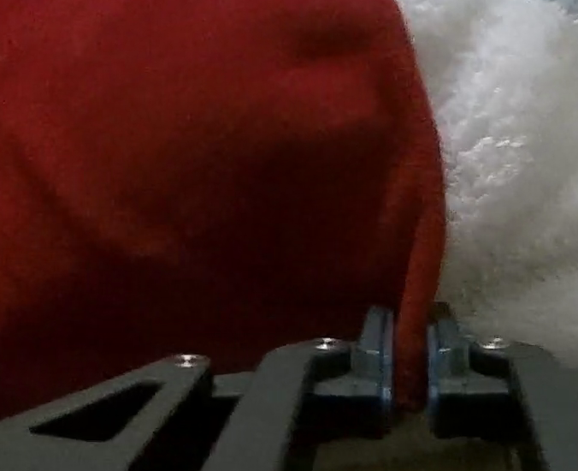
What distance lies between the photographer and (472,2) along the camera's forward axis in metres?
0.172

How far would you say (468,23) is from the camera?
0.556ft

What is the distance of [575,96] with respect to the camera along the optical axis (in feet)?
0.504

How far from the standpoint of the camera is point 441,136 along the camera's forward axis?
0.160 m

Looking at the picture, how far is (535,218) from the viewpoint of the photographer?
14.8cm

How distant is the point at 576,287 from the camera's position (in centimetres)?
14.3

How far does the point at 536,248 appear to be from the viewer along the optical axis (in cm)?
14.8
